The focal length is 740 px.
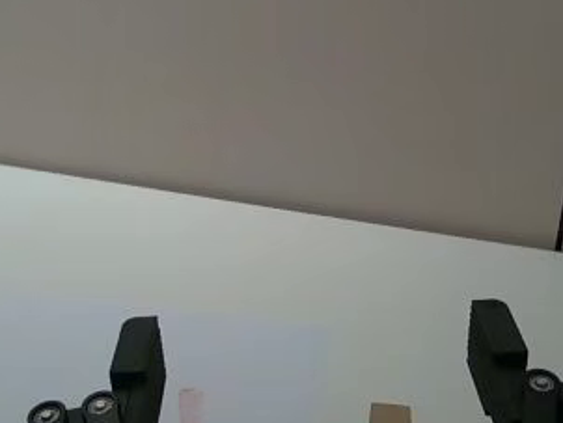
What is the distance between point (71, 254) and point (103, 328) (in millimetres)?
78

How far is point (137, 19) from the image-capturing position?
58.7 cm

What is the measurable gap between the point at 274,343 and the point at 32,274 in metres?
0.167

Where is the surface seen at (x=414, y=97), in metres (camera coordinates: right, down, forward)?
(0.101, -0.087, 0.550)

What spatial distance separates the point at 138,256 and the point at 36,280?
2.72 inches

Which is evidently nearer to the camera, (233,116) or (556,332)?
(556,332)

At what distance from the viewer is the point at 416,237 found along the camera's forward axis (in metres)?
0.559

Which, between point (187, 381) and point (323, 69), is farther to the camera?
point (323, 69)

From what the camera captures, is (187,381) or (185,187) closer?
(187,381)

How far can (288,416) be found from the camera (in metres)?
0.408

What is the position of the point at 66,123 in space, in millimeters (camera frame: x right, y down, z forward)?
(-188, -77, 640)

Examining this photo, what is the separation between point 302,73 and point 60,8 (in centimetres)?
21.2

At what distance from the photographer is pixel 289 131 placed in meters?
0.587

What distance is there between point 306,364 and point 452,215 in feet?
0.655

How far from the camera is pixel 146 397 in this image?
0.504 feet

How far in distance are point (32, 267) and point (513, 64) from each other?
14.37 inches

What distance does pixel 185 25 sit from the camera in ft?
1.896

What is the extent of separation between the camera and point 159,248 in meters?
0.525

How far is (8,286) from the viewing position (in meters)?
0.477

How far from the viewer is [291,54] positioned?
0.564m

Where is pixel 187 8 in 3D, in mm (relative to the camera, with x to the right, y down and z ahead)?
(-75, -162, 572)
